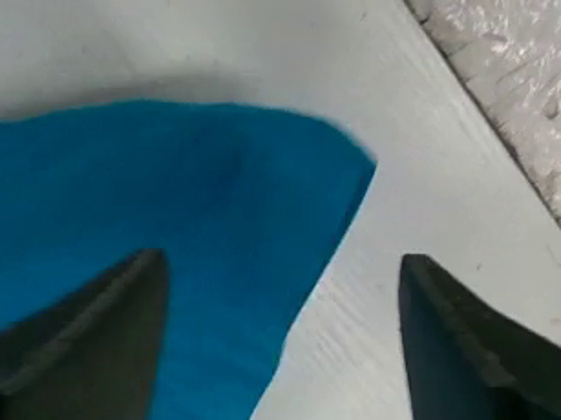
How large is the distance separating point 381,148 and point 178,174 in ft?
0.293

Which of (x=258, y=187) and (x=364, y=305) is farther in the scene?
(x=364, y=305)

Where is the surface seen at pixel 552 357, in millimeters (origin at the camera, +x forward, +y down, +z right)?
(90, 19, 35)

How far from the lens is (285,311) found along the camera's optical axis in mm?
324

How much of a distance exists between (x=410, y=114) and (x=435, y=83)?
0.017 m

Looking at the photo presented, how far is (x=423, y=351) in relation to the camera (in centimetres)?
12.3

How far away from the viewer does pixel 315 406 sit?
34.4cm

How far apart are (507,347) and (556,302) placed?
0.262m

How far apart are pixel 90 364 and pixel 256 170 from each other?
8.19 inches

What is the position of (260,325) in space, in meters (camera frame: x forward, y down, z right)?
(0.326, 0.052, -0.009)

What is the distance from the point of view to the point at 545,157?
316 millimetres

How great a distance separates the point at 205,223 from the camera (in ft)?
1.027

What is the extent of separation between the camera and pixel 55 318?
106 mm

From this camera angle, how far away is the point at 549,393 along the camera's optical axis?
0.075 m

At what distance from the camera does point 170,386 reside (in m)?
0.330

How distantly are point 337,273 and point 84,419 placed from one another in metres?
0.233

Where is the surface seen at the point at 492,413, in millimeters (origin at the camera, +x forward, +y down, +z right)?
(77, 22, 23)

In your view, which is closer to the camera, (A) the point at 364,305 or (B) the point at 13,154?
(B) the point at 13,154

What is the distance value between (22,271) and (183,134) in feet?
0.290

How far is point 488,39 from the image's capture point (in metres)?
0.304
